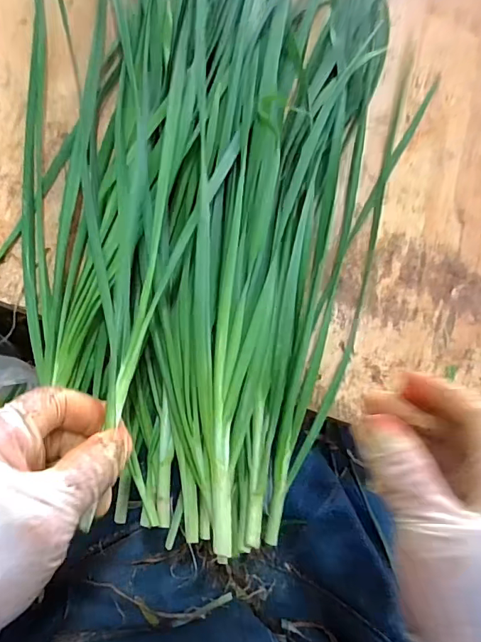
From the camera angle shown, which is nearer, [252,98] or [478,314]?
[252,98]

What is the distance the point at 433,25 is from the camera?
1.325ft

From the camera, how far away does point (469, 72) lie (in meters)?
0.404

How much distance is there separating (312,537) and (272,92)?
1.014 feet

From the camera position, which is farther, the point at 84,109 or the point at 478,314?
the point at 478,314

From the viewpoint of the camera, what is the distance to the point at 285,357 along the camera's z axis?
0.268 meters

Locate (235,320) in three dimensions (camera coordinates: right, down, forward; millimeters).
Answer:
(-6, 3, 248)

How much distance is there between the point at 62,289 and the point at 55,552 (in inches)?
6.19

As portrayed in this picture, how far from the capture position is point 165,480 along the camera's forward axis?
0.232 meters

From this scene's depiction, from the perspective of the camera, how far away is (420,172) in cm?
36.8

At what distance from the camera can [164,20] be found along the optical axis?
30.6cm

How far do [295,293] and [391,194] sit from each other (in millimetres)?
123

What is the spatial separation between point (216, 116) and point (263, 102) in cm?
3.4

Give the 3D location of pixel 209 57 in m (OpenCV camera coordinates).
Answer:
(-0.024, -0.150, 0.302)

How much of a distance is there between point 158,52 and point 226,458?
24.2cm

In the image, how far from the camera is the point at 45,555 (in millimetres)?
136

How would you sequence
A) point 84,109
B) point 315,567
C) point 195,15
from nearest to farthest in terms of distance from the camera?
point 84,109 < point 195,15 < point 315,567

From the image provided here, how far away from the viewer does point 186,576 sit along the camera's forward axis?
0.980ft

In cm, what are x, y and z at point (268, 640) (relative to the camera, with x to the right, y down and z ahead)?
(1.8, 21.8, 29.0)

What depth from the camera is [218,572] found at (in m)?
0.331

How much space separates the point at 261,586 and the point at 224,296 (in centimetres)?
23.8

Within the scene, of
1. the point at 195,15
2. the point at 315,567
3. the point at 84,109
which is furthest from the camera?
the point at 315,567
